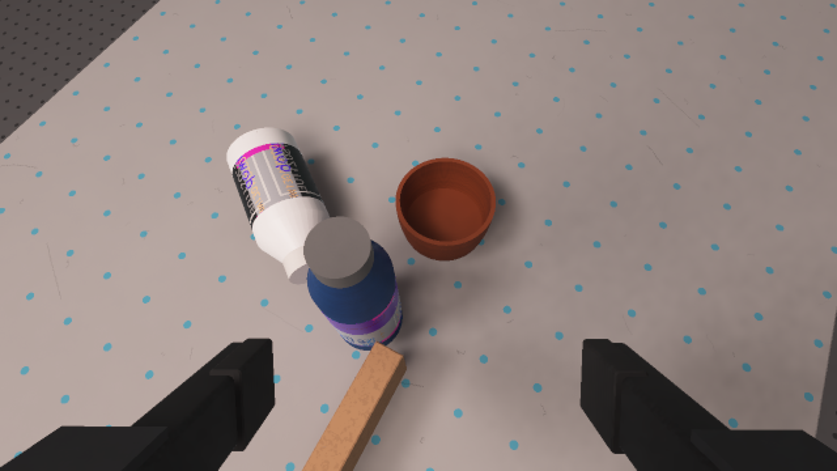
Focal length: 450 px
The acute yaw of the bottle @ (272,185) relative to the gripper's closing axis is 64 degrees.
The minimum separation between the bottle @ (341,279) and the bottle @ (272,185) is 1.6 cm.
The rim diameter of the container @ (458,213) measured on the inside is 6.2 cm.
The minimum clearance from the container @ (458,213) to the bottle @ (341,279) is 3.2 cm.
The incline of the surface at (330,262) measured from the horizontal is 0 degrees.
